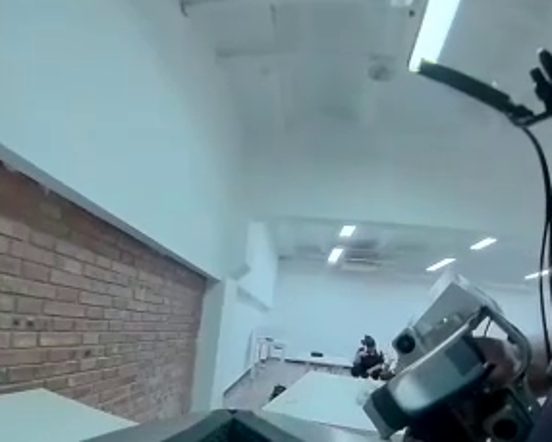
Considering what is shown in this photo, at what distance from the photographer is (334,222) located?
2809 mm

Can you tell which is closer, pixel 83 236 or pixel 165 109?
pixel 83 236

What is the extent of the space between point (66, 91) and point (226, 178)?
69.85 inches

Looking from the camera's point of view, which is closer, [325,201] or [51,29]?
[51,29]

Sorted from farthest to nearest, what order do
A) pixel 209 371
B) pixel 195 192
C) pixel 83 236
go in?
1. pixel 209 371
2. pixel 195 192
3. pixel 83 236

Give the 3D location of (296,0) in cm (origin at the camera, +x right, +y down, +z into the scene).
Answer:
(14.5, -123.2, 149.8)

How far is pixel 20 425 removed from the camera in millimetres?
387

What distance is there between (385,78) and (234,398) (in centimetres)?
369.0

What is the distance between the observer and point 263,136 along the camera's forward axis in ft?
9.947

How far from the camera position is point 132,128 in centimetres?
109.6

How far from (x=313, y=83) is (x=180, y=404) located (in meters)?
2.958

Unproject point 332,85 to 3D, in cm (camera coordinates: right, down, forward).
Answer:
(52.6, -121.9, 260.8)

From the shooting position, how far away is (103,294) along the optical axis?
3.566 ft

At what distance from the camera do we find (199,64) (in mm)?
1786

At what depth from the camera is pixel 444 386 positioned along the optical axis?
5.32 inches

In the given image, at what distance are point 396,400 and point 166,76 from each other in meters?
1.610

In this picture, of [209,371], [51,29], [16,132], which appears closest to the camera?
[16,132]

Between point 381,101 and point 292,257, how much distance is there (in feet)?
11.649

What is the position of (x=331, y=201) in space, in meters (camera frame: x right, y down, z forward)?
(0.510, -0.183, 2.753)

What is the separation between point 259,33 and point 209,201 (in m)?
1.268

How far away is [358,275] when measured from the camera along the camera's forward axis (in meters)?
5.577

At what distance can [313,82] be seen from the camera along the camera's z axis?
8.494 ft
